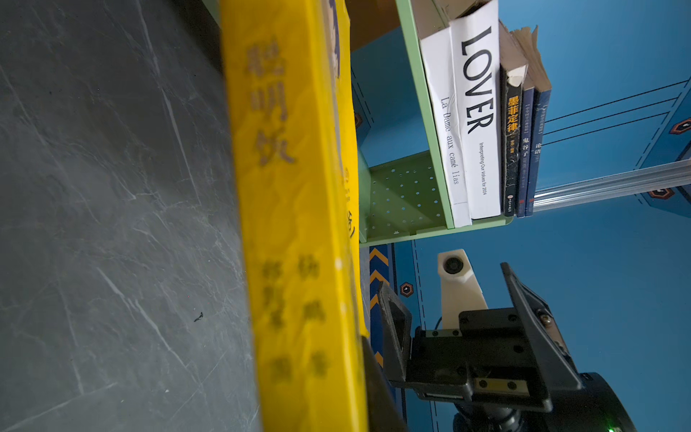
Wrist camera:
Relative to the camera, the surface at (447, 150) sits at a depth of 28.8 cm.
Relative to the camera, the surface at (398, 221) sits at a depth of 45.8 cm.
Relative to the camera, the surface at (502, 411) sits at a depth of 20.3 cm.
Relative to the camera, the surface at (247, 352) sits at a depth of 31.9 cm.
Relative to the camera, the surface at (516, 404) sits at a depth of 18.2 cm.
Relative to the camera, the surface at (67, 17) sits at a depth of 21.8 cm.
